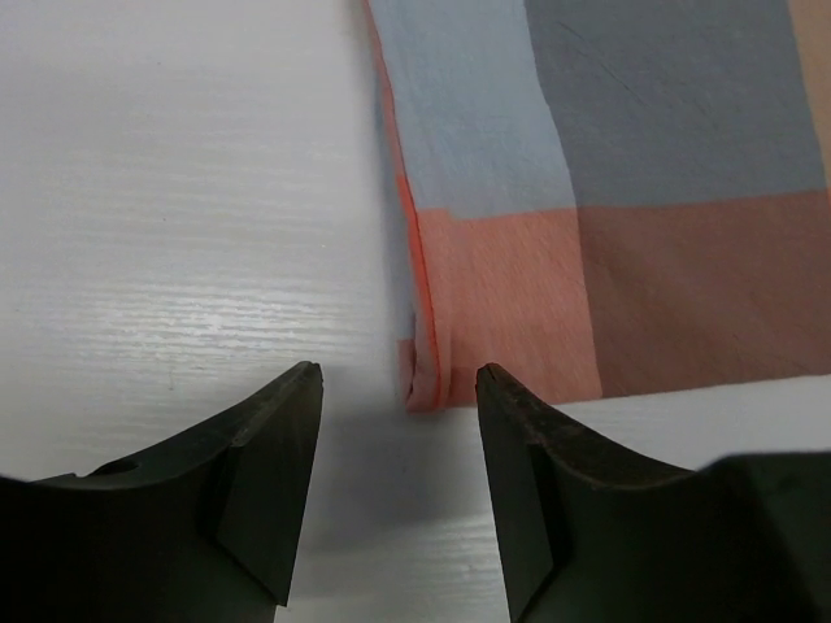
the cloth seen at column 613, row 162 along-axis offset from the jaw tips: 7 cm
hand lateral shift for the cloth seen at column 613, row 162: 7 cm to the right
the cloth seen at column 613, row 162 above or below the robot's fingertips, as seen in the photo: above
